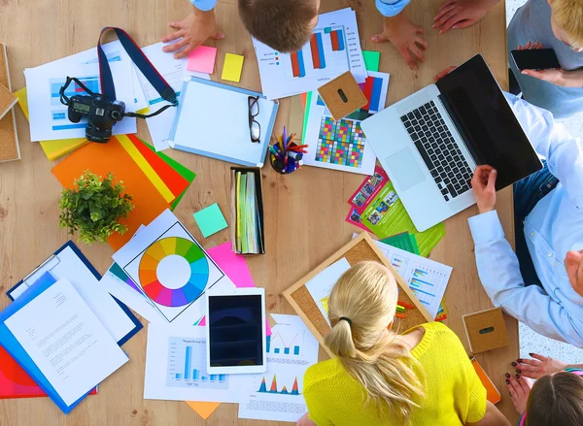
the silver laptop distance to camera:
2.27 meters
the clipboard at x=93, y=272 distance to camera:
2.28 meters
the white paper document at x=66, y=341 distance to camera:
2.26 meters
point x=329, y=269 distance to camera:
2.27 meters
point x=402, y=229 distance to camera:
2.28 meters
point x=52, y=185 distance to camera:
2.31 meters
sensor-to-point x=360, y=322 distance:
1.92 meters
